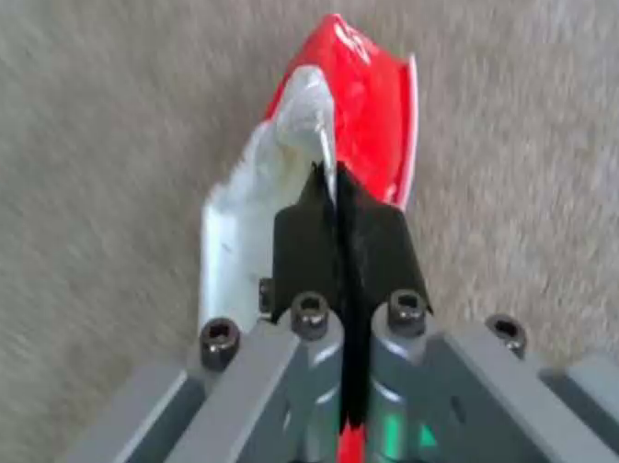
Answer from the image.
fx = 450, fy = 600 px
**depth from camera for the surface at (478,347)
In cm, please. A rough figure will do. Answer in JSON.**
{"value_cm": 8}

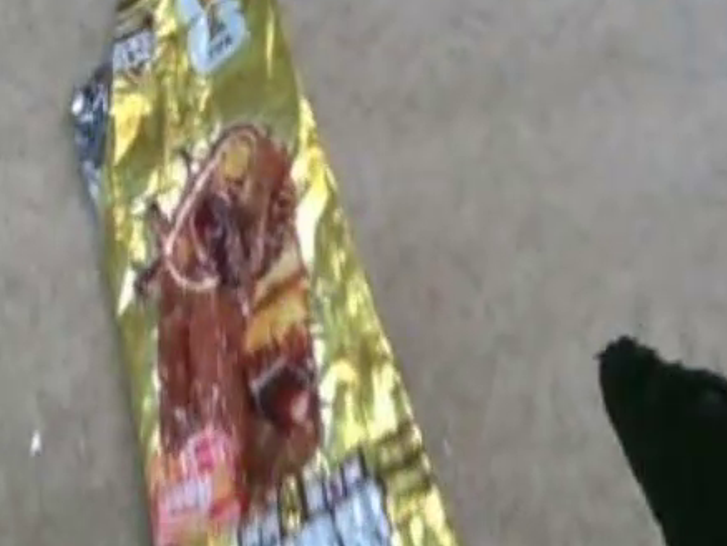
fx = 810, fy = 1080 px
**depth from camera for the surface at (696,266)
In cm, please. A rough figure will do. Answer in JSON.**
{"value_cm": 31}

